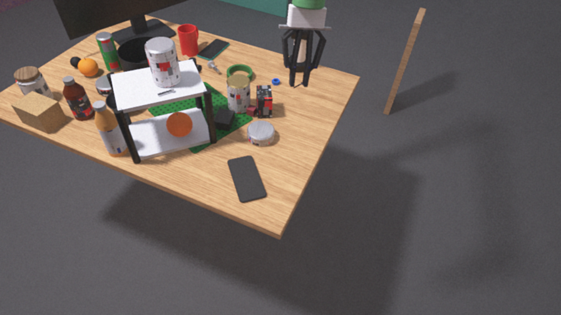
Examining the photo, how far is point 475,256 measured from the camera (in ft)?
5.748

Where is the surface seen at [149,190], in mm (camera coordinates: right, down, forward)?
(-692, 177, 1918)

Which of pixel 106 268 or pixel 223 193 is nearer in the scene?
pixel 223 193

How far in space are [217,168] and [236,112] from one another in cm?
23.4

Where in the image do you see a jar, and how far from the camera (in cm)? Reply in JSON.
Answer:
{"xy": [32, 81], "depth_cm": 111.1}

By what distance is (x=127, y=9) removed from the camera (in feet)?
4.510

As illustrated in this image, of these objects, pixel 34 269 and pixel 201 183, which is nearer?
pixel 201 183

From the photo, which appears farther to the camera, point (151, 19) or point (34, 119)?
point (151, 19)

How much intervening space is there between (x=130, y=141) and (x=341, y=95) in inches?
28.13

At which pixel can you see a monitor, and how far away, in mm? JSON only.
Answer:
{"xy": [113, 14], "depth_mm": 1349}

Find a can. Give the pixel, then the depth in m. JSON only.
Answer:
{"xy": [260, 133], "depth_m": 1.094}

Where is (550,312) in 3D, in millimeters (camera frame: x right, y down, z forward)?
(1181, 677, 1590)

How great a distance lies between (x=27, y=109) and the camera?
1.059 m

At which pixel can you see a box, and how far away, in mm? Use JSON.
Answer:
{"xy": [39, 112], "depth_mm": 1054}

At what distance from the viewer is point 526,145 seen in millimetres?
2278

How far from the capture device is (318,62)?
2.548 ft

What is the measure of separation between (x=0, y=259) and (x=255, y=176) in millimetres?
1397

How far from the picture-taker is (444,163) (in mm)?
2147

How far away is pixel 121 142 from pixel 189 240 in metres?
0.835

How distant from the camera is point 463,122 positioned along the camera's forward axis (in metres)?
2.400

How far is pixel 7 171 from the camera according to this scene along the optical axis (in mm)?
1960
